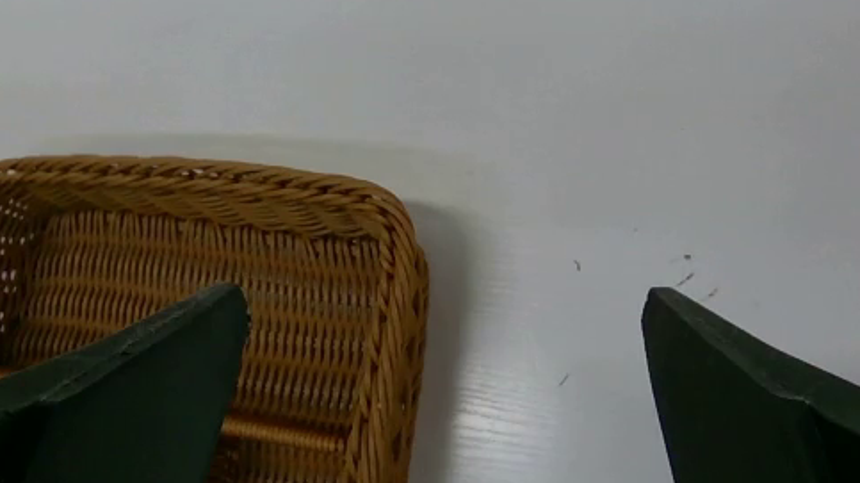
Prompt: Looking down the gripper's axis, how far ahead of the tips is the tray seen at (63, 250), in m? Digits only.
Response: 0.184

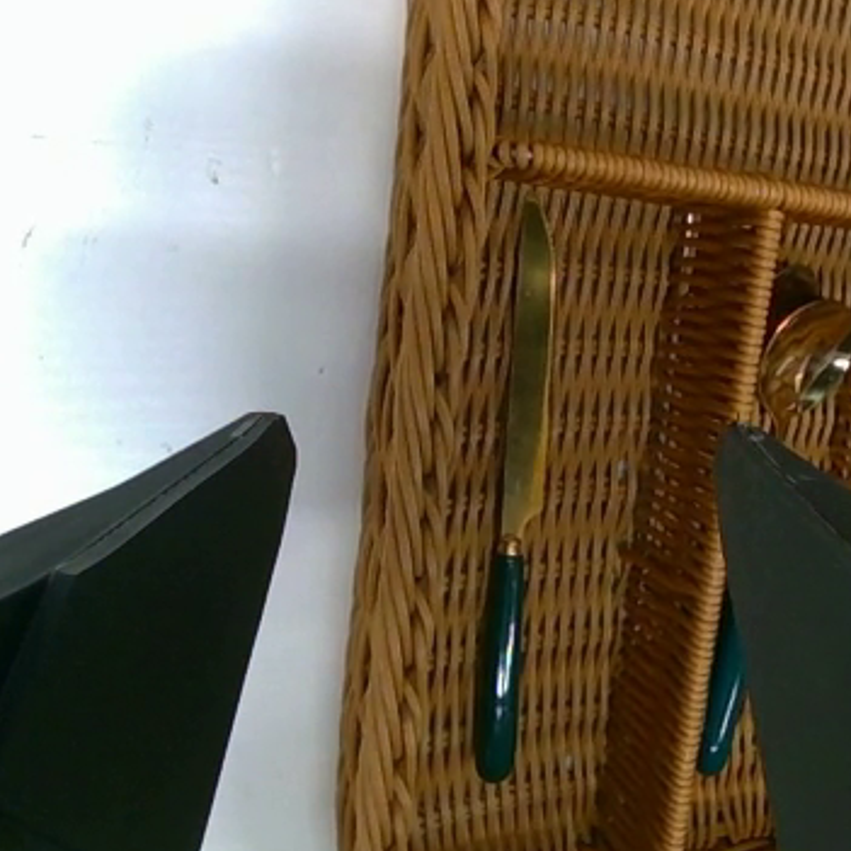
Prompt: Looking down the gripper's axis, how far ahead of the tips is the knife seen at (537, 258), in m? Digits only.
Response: 0.128

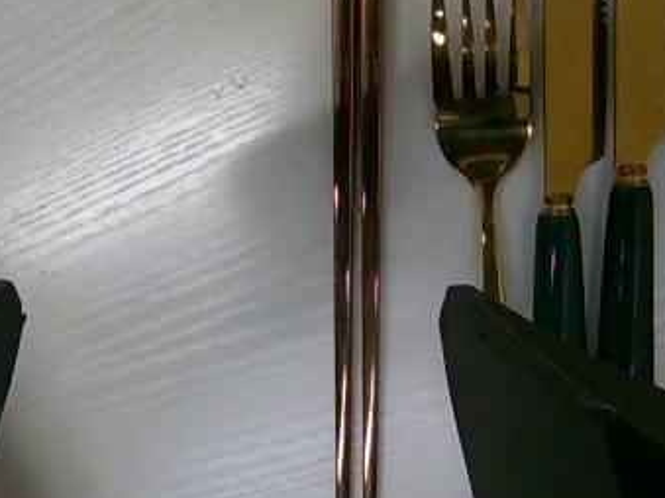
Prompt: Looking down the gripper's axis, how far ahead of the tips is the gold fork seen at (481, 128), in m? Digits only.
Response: 0.059

